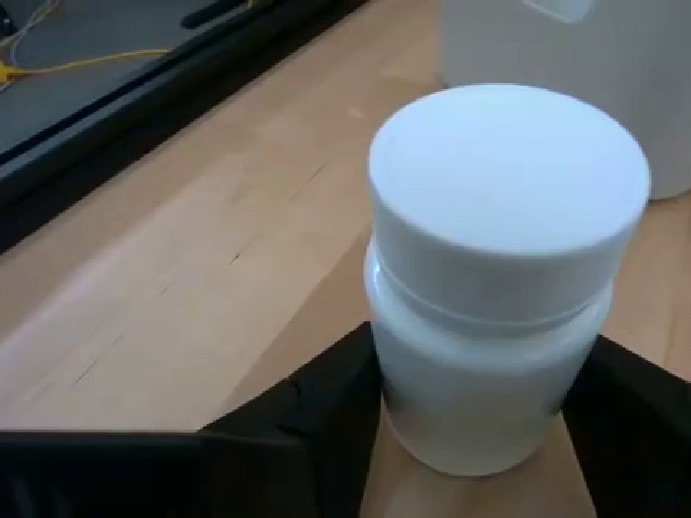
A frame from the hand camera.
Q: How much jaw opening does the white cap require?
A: 3.2 cm
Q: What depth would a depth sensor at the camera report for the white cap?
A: 5.8 cm
